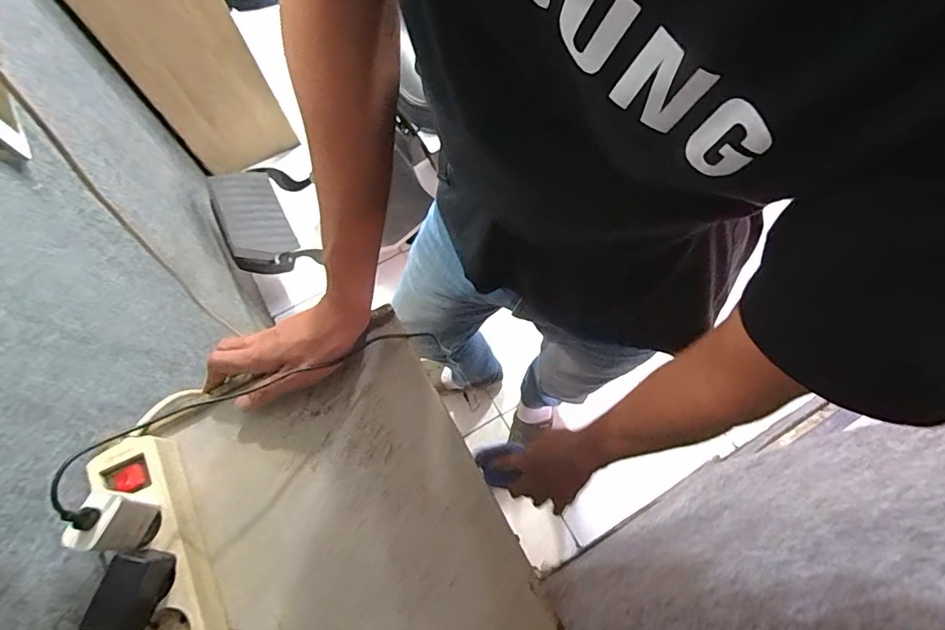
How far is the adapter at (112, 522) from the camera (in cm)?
37.7
